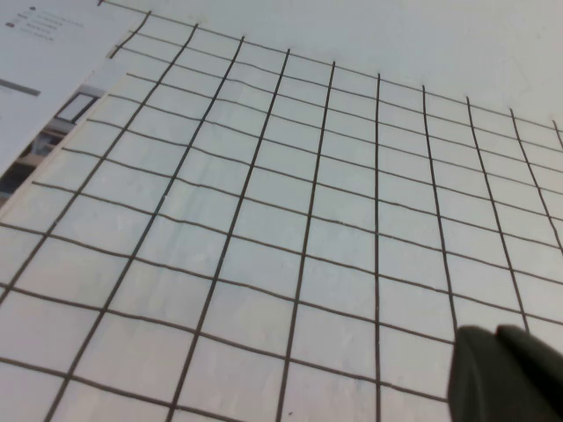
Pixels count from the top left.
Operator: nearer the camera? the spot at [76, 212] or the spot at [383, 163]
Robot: The spot at [76, 212].
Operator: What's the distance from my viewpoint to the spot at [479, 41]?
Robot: 524 mm.
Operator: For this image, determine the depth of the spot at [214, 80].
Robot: 473 mm.
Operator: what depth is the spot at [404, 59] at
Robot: 543 mm.
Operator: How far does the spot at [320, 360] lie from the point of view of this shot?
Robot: 281 mm.
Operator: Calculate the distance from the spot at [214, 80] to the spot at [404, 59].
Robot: 201 mm.
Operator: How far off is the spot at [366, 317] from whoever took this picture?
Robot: 311 mm.
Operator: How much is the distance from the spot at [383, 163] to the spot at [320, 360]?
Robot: 209 mm.
